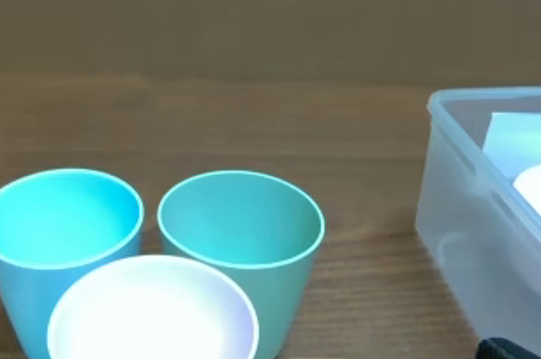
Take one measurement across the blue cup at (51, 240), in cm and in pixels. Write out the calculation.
True size ~ 7.7 cm
Edges: (6, 304), (100, 173)
Size in pixels = sqrt((100 - 6)**2 + (304 - 173)**2) = 161 px
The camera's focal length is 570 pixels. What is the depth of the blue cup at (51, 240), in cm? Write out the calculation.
Depth = focal length * true size / size in pixels = 570 * 7.7 / 161 = 27.3 cm
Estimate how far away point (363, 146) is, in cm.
49.7
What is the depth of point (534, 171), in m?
0.37
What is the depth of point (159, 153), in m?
0.48
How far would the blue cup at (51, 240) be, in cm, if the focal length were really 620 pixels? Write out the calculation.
Depth = focal length * true size / size in pixels = 620 * 7.7 / 161 = 29.7 cm
